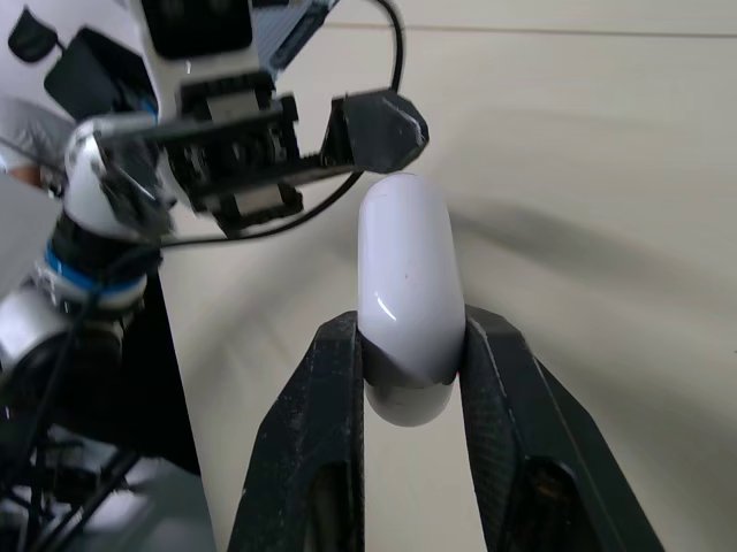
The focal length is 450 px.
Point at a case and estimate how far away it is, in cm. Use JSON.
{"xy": [409, 277], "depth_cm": 8.4}
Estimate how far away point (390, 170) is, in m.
0.14
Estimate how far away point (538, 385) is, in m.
0.07
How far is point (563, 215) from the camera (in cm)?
22.8
